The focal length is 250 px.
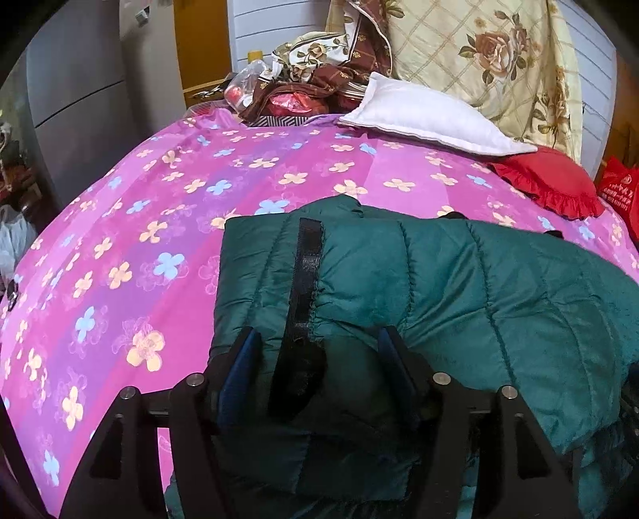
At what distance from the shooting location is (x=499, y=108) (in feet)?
1.696

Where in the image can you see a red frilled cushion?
[555,180]

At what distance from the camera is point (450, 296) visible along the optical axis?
0.123 metres

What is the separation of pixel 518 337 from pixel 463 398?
0.078 m

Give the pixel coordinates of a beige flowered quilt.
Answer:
[499, 60]

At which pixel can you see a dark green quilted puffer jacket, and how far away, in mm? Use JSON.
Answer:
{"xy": [439, 288], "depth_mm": 125}

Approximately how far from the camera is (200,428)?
52mm

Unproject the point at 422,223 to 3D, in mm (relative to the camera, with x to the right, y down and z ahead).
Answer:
(66, -28, 148)

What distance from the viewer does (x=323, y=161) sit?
35.3 centimetres

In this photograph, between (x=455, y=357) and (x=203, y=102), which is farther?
(x=203, y=102)

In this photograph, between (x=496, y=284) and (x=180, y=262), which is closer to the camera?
(x=496, y=284)

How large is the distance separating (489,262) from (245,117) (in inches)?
29.28

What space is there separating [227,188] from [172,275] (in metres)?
0.159

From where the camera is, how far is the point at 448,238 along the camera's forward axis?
0.139 m

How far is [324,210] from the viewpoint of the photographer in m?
0.180

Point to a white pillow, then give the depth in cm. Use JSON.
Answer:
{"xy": [423, 116], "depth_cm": 40.3}

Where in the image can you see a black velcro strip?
[306,280]

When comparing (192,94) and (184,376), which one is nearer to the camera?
(184,376)

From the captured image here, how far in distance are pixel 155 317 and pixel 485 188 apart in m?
0.465

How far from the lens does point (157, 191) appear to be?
0.326m

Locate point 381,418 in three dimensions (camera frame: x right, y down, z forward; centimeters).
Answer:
(2.6, 6.4, 8.6)

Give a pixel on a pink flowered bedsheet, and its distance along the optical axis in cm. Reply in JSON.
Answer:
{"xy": [120, 248], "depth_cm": 23.5}

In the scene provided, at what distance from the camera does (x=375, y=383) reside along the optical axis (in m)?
0.098
